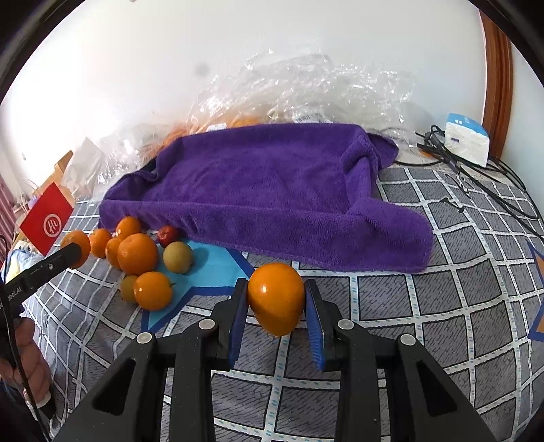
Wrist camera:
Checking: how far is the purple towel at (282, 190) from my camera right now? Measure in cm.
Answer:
Estimated at 21.6 centimeters.
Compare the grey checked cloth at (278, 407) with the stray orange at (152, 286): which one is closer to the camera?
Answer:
It's the grey checked cloth.
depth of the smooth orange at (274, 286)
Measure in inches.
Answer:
The depth is 4.0 inches.
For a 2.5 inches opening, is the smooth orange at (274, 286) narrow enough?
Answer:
Yes.
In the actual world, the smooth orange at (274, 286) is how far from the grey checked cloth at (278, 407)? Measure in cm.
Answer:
Best guess: 7.2 centimeters.
